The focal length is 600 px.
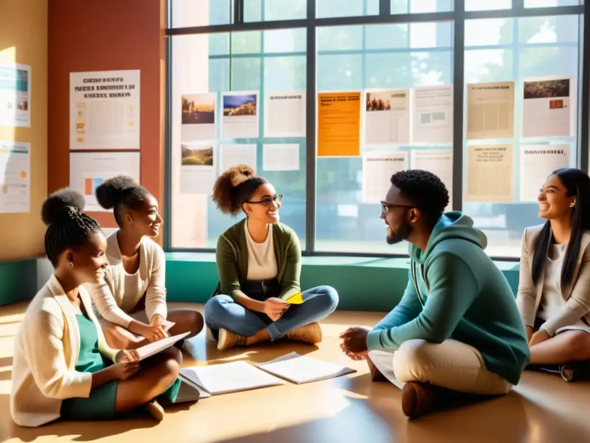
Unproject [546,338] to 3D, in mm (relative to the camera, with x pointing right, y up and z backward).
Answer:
(1325, -618, -3164)

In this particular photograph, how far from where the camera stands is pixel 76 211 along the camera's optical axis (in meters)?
2.29

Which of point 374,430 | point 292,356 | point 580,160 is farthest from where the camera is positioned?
point 580,160

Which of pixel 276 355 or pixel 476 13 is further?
pixel 476 13

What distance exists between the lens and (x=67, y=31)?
215 inches

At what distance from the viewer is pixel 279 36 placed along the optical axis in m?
5.21

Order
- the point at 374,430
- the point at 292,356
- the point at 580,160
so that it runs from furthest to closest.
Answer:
the point at 580,160 → the point at 292,356 → the point at 374,430

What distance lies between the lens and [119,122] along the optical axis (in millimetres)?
5375

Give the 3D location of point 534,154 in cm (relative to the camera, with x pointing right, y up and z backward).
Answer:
(193, 54, -483)

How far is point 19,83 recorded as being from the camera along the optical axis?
5.18m

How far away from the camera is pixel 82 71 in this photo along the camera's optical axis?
214 inches

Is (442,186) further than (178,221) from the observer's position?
No

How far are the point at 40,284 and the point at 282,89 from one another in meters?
2.72

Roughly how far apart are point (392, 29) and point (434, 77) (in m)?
0.53

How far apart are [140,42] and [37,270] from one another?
2189 mm

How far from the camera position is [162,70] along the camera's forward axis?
5.30 metres

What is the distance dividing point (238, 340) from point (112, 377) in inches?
55.9

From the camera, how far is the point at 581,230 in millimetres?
3197

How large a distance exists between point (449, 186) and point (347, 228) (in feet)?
3.03

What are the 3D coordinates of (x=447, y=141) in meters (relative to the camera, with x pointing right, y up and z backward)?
(1.27, 0.66, -4.97)

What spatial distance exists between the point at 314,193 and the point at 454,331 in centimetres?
273

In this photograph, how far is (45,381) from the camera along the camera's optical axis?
7.06ft

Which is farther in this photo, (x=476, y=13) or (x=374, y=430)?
(x=476, y=13)
